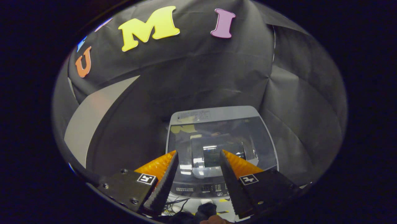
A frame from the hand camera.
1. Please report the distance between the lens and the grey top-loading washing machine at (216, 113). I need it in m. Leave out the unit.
0.367
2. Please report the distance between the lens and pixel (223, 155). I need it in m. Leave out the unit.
0.130
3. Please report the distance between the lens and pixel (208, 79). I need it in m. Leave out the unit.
0.583
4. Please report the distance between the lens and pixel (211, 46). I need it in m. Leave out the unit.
0.426
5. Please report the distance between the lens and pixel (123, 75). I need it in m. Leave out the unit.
0.421
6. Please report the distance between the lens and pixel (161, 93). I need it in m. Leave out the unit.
0.615
